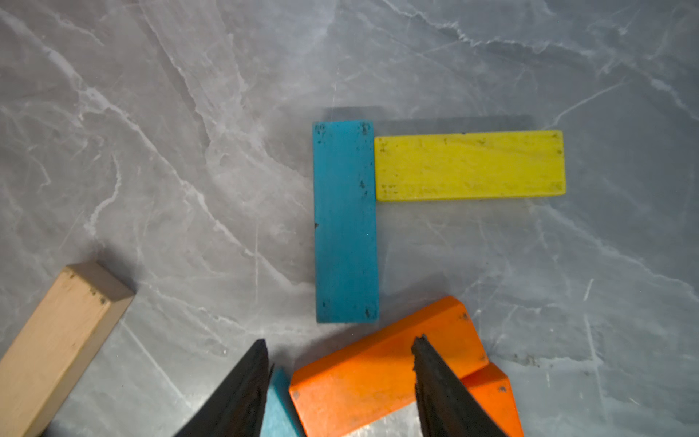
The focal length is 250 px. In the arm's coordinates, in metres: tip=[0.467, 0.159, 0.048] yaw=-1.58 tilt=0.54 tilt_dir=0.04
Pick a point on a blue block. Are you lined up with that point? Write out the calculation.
Blue block: pixel (346, 223)
Where the gripper would land: (345, 321)
Gap right in the picture ≈ 0.001 m
Gap up in the picture ≈ 0.048 m
Picture right, in the arm's axes = (cos(yaw), sin(yaw)) = (cos(-1.58), sin(-1.58)) = (-0.009, -1.000)
Picture up, in the arm's axes = (-sin(yaw), cos(yaw)) = (1.000, -0.009)
Move = gap right × picture right + gap up × picture up = 0.001 × (-0.009, -1.000) + 0.048 × (1.000, -0.009) = (0.048, -0.001) m
New position = tip + move = (0.467, 0.159) + (0.048, -0.001) = (0.515, 0.158) m
Length of the move = √(0.048² + (-0.001)²) = 0.048 m
Lined up (within 0.02 m)? 0.048 ≥ 0.02, so no
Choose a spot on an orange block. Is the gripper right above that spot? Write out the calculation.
Orange block: pixel (377, 374)
Where the gripper would land: (345, 321)
Gap right in the picture ≈ 0.015 m
Gap up in the picture ≈ -0.018 m
Picture right, in the arm's axes = (cos(yaw), sin(yaw)) = (cos(-1.58), sin(-1.58)) = (-0.009, -1.000)
Picture up, in the arm's axes = (-sin(yaw), cos(yaw)) = (1.000, -0.009)
Move = gap right × picture right + gap up × picture up = 0.015 × (-0.009, -1.000) + (-0.018) × (1.000, -0.009) = (-0.018, -0.015) m
New position = tip + move = (0.467, 0.159) + (-0.018, -0.015) = (0.449, 0.144) m
Length of the move = √((-0.018)² + (-0.015)²) = 0.023 m
Lined up (within 0.02 m)? 0.023 ≥ 0.02, so no
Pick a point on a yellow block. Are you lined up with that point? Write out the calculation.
Yellow block: pixel (468, 164)
Where the gripper would land: (345, 321)
Gap right in the picture ≈ 0.058 m
Gap up in the picture ≈ 0.075 m
Picture right, in the arm's axes = (cos(yaw), sin(yaw)) = (cos(-1.58), sin(-1.58)) = (-0.009, -1.000)
Picture up, in the arm's axes = (-sin(yaw), cos(yaw)) = (1.000, -0.009)
Move = gap right × picture right + gap up × picture up = 0.058 × (-0.009, -1.000) + 0.075 × (1.000, -0.009) = (0.074, -0.059) m
New position = tip + move = (0.467, 0.159) + (0.074, -0.059) = (0.541, 0.100) m
Length of the move = √(0.074² + (-0.059)²) = 0.095 m
Lined up (within 0.02 m)? 0.095 ≥ 0.02, so no
